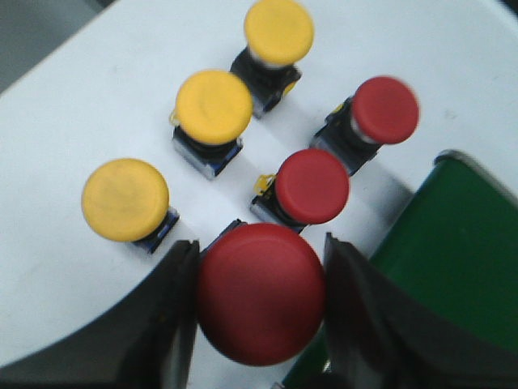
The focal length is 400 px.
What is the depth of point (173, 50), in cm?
28.5
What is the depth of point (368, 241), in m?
0.277
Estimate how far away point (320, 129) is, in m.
0.291
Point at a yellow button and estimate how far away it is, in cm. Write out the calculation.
Position in the image: (125, 203)
Edge pixels: (82, 200), (168, 200)
Span in the image = 168 - 82 = 86 px
Physical span: about 3.8 cm
Depth = focal length * physical span / span in the image = 400 * 3.8 / 86 = 17.7 cm
